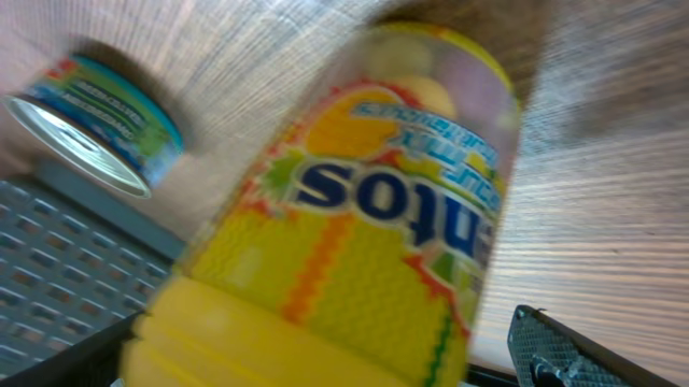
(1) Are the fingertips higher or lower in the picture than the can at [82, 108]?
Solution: Lower
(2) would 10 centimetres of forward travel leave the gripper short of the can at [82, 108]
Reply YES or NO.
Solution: NO
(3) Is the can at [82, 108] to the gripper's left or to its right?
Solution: Left
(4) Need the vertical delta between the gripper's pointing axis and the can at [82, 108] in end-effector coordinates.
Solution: Up by 4.2 centimetres
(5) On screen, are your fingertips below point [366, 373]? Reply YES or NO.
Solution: NO
